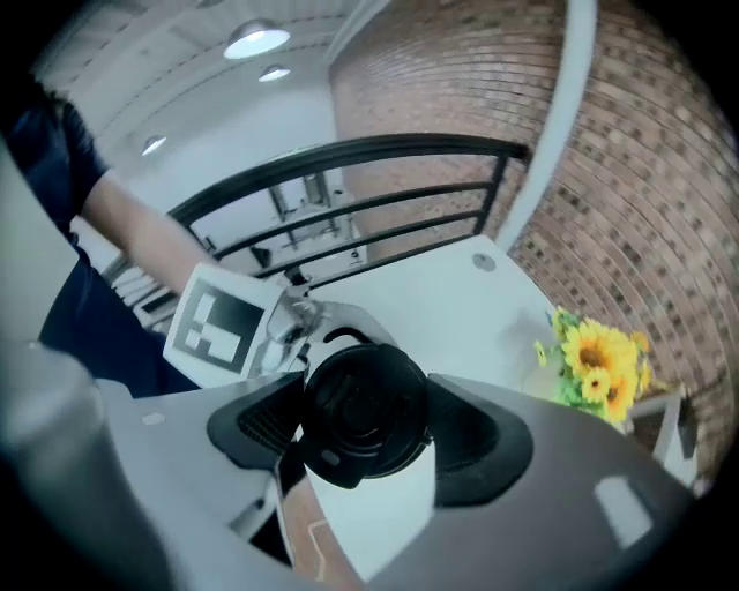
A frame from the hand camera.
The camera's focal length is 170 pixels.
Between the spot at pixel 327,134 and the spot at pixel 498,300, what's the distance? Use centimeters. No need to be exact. 520 cm.
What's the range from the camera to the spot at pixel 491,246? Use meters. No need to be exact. 0.42 m.
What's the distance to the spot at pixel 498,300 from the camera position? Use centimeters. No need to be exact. 33 cm.
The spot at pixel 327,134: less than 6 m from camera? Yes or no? Yes.
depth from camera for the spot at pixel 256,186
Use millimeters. 425 mm.
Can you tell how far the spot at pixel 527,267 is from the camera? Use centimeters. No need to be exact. 85 cm.
